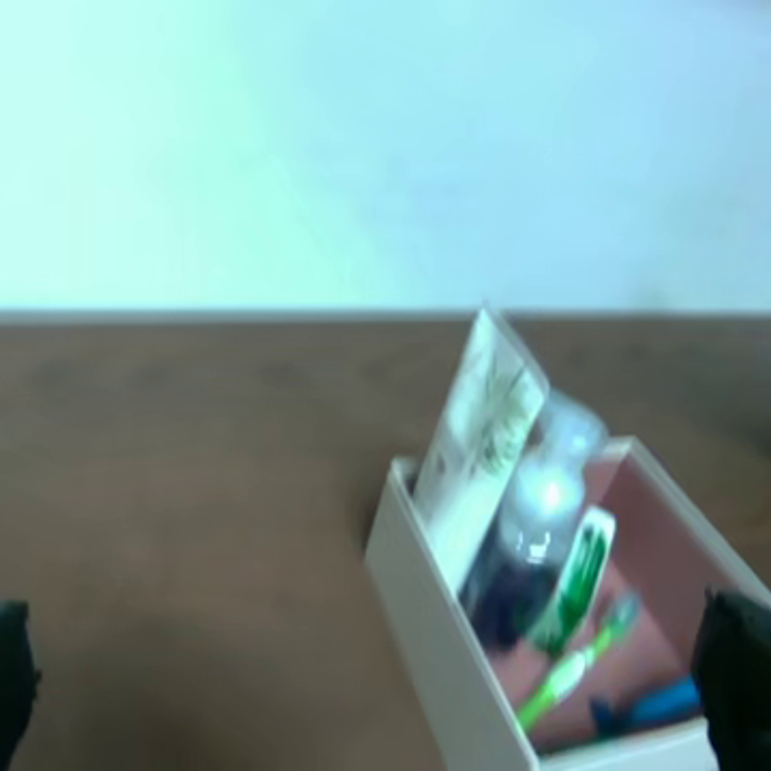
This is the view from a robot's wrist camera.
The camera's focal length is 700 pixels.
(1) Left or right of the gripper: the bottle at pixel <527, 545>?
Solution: right
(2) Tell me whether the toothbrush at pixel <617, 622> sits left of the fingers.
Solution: no
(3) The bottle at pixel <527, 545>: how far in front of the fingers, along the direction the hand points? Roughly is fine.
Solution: 24cm
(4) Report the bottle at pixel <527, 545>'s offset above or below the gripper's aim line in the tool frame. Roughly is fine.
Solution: down 18cm
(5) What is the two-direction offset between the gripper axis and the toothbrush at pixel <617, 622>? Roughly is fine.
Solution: right 18cm / down 27cm
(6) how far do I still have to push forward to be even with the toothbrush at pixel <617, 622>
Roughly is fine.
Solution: 28cm
